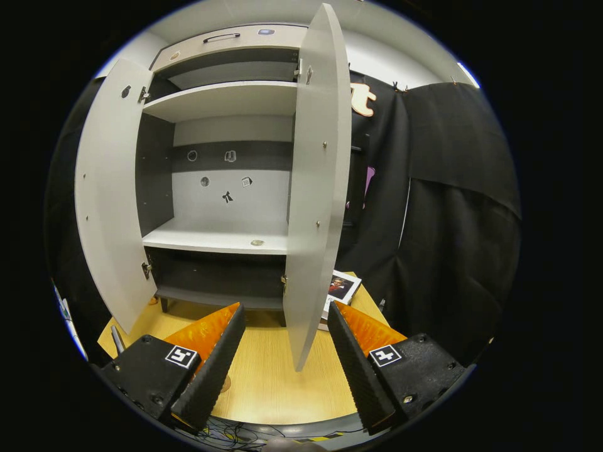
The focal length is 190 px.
Say the depth of the spot at (431, 240). around 959 millimeters
Which sits in front relative to the camera, the spot at (230, 182) or the spot at (375, 207)? the spot at (230, 182)
What's the depth to the spot at (438, 282)? around 857 millimeters
Please give distance of the spot at (379, 259) from the spot at (230, 182). around 1106 millimeters
closest to cam between the spot at (375, 125) and the spot at (146, 319)? the spot at (146, 319)
Give me the range from the camera to the spot at (379, 259). around 1249 millimeters
